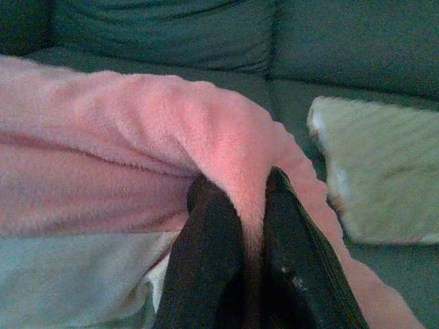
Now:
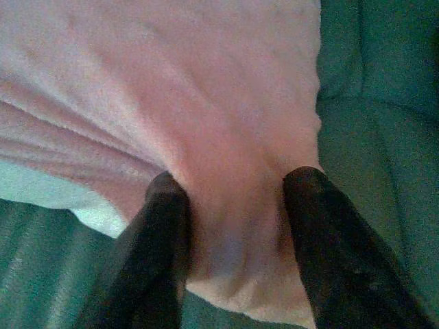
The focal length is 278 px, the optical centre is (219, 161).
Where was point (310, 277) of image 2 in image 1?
on the gripper
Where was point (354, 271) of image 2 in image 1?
on the gripper
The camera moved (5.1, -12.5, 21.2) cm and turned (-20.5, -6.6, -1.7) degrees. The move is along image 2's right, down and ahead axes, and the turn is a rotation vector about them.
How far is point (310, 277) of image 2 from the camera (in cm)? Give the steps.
Same point in image 1: it moves with the camera, so can't triangulate
Estimated depth ≈ 7.5 cm
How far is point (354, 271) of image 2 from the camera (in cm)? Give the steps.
Same point in image 1: it moves with the camera, so can't triangulate
Estimated depth ≈ 5.8 cm
